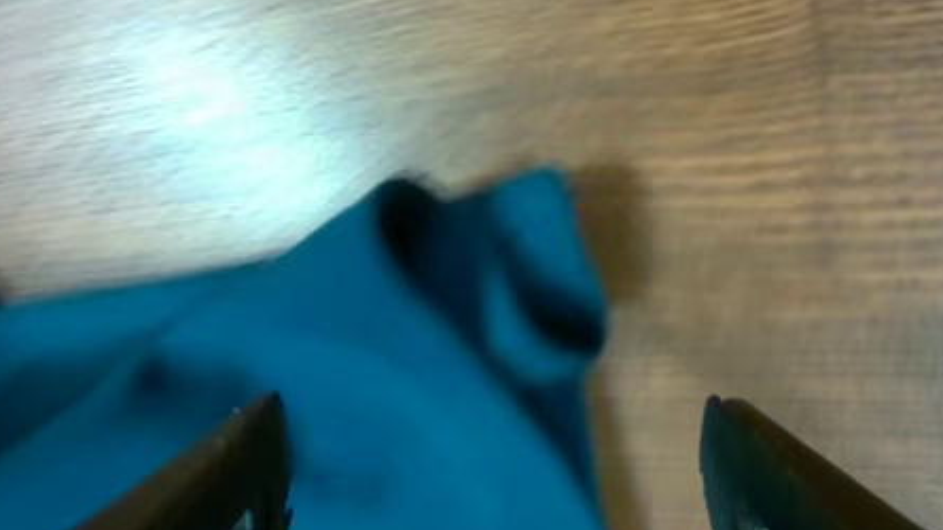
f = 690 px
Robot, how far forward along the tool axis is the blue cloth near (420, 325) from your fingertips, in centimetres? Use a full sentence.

Only counting the approach direction, the blue cloth near (420, 325) is forward of the fingertip plane by 5 centimetres.

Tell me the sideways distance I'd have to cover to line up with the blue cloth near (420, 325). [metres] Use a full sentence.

In the left-right direction, the blue cloth near (420, 325) is displaced from the claw by 0.02 metres to the left.

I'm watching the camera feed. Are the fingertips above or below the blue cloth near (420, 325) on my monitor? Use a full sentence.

In the photo, the fingertips are below the blue cloth near (420, 325).

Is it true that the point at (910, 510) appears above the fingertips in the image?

No.

